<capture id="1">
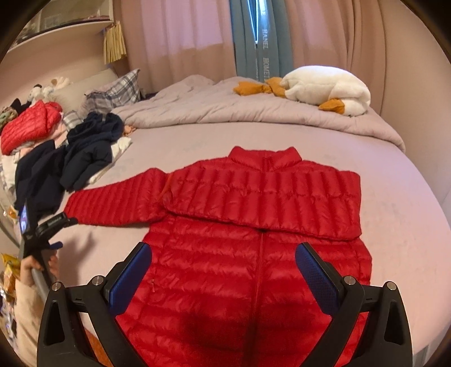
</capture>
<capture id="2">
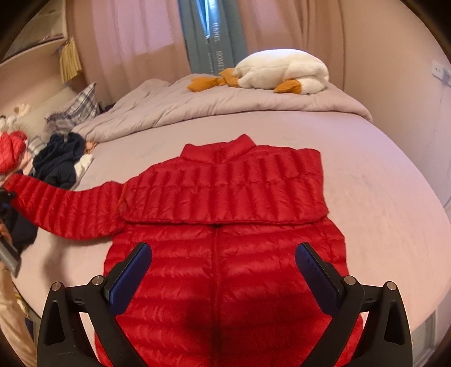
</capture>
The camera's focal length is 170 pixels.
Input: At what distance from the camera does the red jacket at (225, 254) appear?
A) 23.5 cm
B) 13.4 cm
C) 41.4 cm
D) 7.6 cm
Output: A
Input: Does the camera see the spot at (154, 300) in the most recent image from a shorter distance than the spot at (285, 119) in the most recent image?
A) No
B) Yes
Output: B
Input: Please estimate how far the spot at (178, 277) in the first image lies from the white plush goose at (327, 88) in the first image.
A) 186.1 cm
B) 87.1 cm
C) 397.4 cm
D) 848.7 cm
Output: B
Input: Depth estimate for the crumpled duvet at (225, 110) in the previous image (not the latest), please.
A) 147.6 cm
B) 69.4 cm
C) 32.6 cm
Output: B
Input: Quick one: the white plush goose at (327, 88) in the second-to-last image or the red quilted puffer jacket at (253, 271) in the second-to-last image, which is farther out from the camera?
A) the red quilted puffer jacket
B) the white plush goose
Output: B
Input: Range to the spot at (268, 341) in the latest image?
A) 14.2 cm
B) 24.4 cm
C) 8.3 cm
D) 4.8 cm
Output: A
